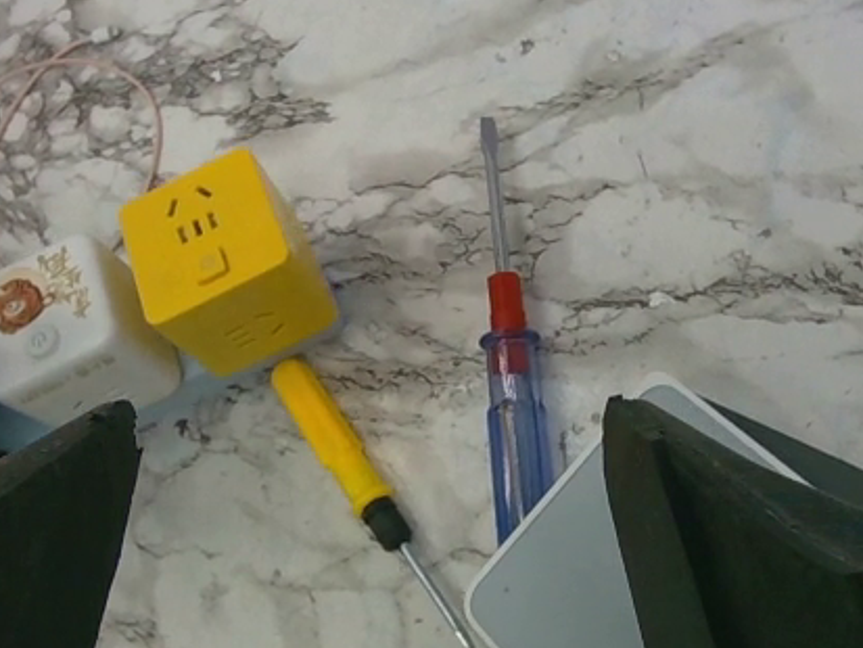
**In a left-right mirrored copy of this photo, which side shows the yellow cube-shaped plastic socket block at [235, 289], right or left?**
right

**Gust hitting the yellow cube-shaped plastic socket block at [235, 289] on its outward-facing side: would it move left or right in the photo?**
right

